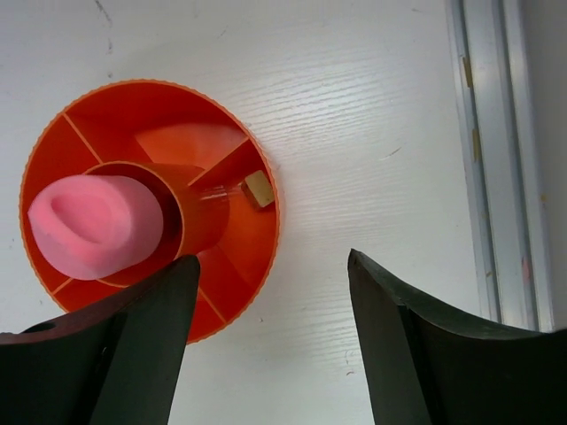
Which half of the picture (left or right) would you mask so that the pink-capped cylinder at <96, 224> disappears? Answer: Left
If the box drawn around the tiny tan cube at <259, 188> is expanded until it covers the pink-capped cylinder at <96, 224> too, which vertical edge of the box stays where it was, the left or right one? Answer: Right
Is it correct to say that the pink-capped cylinder at <96, 224> sits farther from the camera than the tiny tan cube at <259, 188>? Answer: No
